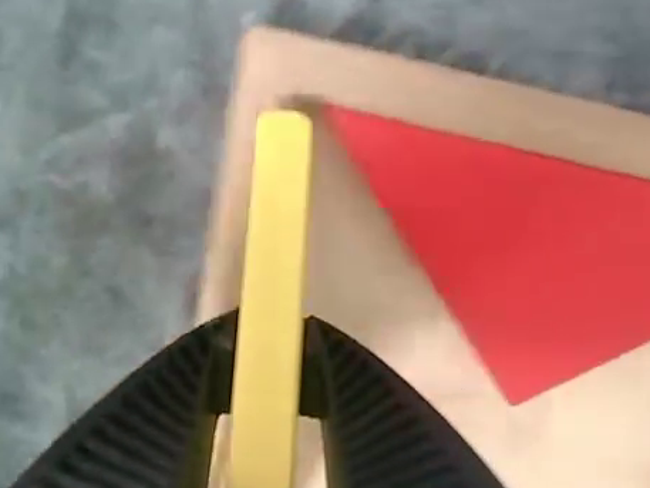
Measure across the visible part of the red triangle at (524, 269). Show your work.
True size ≈ 4.4 cm
Edge pixels: (498, 382), (551, 158)
Size in pixels = √((551 − 498)² + (382 − 158)²) = 230 px
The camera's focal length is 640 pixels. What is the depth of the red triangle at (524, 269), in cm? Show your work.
Depth = focal length × true size / size in pixels = 640 × 4.4 / 230 = 12.2 cm
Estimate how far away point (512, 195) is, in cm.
11.2
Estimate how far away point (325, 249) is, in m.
0.127
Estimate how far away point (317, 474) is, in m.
0.146
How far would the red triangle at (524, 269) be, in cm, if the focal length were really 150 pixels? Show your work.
Depth = focal length × true size / size in pixels = 150 × 4.4 / 230 = 2.9 cm
